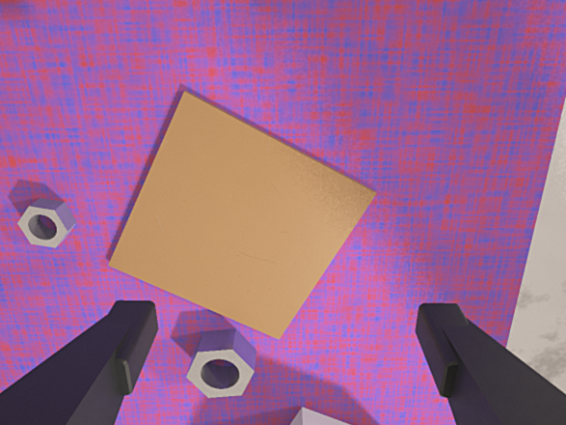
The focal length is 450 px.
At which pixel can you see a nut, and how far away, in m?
(218,375), 0.203 m

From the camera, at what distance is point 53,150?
6.59 inches

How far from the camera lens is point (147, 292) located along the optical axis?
19.2cm

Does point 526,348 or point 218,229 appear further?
point 526,348

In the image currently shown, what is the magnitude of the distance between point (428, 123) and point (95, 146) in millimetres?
122

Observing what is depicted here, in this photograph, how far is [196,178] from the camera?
0.168 meters

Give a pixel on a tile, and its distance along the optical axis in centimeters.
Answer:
(237, 218), 17.5 centimeters

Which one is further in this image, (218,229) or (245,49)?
(218,229)

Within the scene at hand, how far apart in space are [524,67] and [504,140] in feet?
0.085

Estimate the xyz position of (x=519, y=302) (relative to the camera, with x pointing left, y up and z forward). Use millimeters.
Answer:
(-102, -39, 192)

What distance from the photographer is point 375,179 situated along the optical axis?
17.0 cm

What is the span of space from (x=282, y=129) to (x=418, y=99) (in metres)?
0.050

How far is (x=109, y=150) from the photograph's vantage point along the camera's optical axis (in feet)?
0.548

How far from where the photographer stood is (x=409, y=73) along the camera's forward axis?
0.505 ft

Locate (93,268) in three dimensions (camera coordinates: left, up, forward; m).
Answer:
(0.079, -0.023, 0.188)

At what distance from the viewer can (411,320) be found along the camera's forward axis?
0.196 metres

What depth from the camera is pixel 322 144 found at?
0.165 metres

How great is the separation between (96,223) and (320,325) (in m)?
0.103
